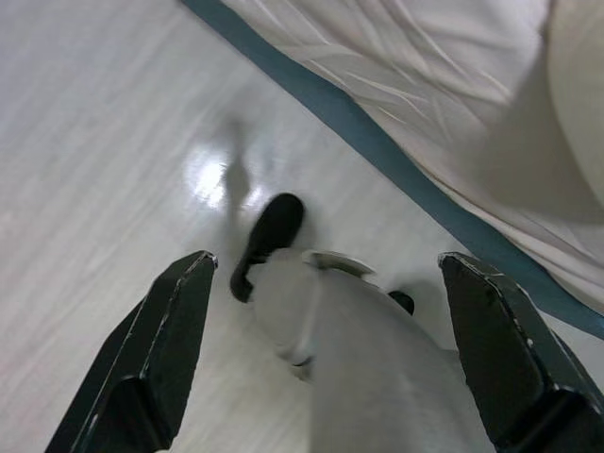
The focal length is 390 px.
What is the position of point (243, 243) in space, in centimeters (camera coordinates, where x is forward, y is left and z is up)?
(63.8, 10.5, -2.6)

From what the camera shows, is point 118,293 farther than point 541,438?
Yes

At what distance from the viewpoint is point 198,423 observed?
0.661 metres

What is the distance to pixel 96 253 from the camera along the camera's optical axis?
1.992 ft

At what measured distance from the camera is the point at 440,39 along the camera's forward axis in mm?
258

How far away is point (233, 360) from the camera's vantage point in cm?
65.4

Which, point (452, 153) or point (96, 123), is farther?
point (96, 123)

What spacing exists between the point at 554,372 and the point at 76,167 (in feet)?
2.188

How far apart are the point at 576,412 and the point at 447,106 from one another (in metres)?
0.284

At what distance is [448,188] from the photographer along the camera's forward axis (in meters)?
0.415

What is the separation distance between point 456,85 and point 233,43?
16.03 inches

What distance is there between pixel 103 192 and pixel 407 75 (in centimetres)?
50.0

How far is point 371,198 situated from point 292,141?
0.533 ft

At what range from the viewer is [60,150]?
58.4 cm

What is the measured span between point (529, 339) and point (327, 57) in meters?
0.328

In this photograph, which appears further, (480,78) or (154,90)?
(154,90)

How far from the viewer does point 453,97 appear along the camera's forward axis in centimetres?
29.8

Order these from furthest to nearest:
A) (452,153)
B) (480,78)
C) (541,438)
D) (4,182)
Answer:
(4,182) → (452,153) → (480,78) → (541,438)

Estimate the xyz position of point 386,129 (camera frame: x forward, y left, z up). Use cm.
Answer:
(40.8, -8.5, 10.3)

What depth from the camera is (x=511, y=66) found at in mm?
249

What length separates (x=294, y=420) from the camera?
0.680 m

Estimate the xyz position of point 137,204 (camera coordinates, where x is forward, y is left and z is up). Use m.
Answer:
(0.609, 0.269, 0.037)

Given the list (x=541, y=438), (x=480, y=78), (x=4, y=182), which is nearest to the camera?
(x=541, y=438)
